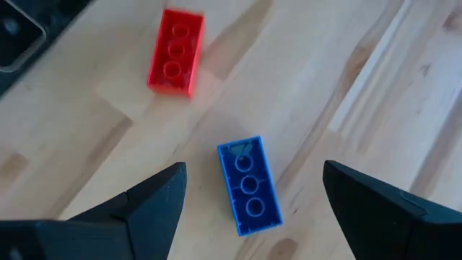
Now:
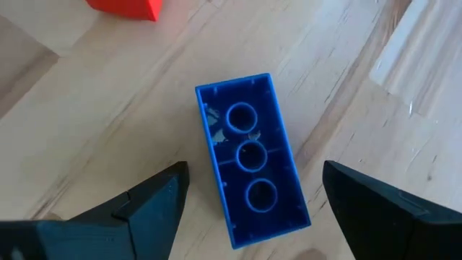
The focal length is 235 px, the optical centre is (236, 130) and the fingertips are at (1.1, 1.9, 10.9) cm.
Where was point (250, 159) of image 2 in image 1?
[248, 186]
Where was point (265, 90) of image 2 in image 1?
[257, 146]
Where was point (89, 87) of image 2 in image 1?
[151, 140]
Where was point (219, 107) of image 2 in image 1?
[231, 157]
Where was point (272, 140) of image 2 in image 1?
[261, 175]
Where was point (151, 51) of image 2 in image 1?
[187, 118]
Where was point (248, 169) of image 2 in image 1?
[247, 192]
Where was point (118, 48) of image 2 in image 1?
[167, 115]
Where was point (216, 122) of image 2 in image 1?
[229, 165]
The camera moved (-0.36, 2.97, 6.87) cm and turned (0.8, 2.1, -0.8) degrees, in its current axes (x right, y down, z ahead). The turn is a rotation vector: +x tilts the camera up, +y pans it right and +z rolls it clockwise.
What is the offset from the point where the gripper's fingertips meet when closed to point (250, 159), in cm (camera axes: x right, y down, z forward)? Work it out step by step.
Match in image 1: (248, 186)
Lens distortion: small
Corrected for the turn = (248, 186) rotated by (-0.8, -2.1, 0.8) degrees = (239, 190)
Shift in y = 190 - 159 = 31 px
Pixels from centre = 190 - 130 = 60 px
Depth = (focal length × move down - pixels from centre × move ahead) / shift = (235 × 2.97 - 60 × 6.87) / 31 = (697.95 - 412.2) / 31 = 285.75 / 31 = 9.2 cm
Right of the camera = (x - centre x) × depth / focal length = (250 - 236) × 9.2 / 235 = 0.5 cm
Down from the camera = (y - centre y) × depth / focal length = (159 - 130) × 9.2 / 235 = 1.1 cm
From the fingertips = (right, down, depth) - fingertips = (0.5, 1.1, 9.2) - (1.1, 1.9, 10.9) = (-0.6, -0.8, -1.7) cm
If I closed now, would that point be between the fingertips? maybe
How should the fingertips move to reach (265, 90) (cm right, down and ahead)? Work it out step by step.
Match in image 1: (257, 146)
Lens distortion: small
Corrected for the turn = (257, 146) rotated by (-0.8, -2.1, 0.8) degrees = (248, 149)
Shift in y = 149 - 90 = 59 px
Pixels from centre = 149 - 130 = 19 px
Depth = (focal length × move down - pixels from centre × move ahead) / shift = (235 × 2.97 - 19 × 6.87) / 59 = (697.95 - 130.53) / 59 = 567.42 / 59 = 9.6 cm
Right of the camera = (x - centre x) × depth / focal length = (265 - 236) × 9.6 / 235 = 1.2 cm
Down from the camera = (y - centre y) × depth / focal length = (90 - 130) × 9.6 / 235 = -1.6 cm
From the fingertips = (right, down, depth) - fingertips = (1.2, -1.6, 9.6) - (1.1, 1.9, 10.9) = (0.1, -3.5, -1.3) cm
If I closed now, would that point be between the fingertips? no
